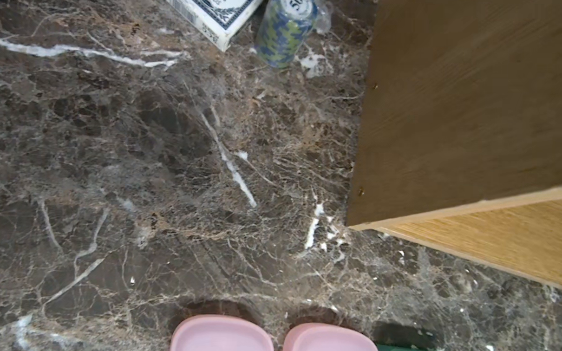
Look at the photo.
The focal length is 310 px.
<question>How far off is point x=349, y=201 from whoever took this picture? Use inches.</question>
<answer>11.4in, roughly.</answer>
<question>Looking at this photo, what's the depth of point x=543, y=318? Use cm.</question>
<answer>Point x=543, y=318 sits about 33.8cm away.</answer>
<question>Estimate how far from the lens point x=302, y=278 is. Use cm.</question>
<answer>Roughly 25.8cm from the viewpoint.</answer>
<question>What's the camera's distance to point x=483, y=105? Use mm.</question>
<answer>Its depth is about 194mm.</answer>
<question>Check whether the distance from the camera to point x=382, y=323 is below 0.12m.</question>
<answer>no</answer>
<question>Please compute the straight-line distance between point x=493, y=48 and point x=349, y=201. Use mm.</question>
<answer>138mm or so.</answer>
